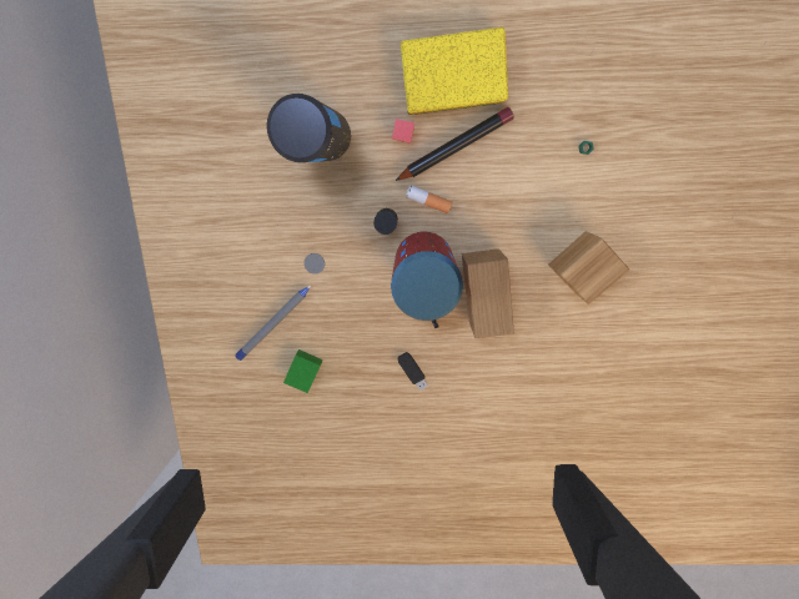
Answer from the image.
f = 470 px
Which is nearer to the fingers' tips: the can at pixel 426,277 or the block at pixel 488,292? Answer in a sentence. For the can at pixel 426,277 versus the block at pixel 488,292, the item nearer the tool tip is the can.
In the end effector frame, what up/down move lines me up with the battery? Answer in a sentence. Looking through the wrist camera, the vertical separation between the gripper's forward line and the battery is 5.9 cm up.
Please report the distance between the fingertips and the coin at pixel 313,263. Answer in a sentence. Measured at the fingertips, my distance to the coin at pixel 313,263 is 43.1 cm.
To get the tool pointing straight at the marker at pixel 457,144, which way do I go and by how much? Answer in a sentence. To center the marker at pixel 457,144 on the tool axis, the gripper moves 6.2 cm to the right and 11.5 cm up.
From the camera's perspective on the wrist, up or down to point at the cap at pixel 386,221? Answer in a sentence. In this camera frame, the fingers aim at the cap at pixel 386,221 once they move up.
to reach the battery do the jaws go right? Yes.
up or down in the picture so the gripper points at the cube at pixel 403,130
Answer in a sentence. To line up on the cube at pixel 403,130, the camera view shows the gripper should go up.
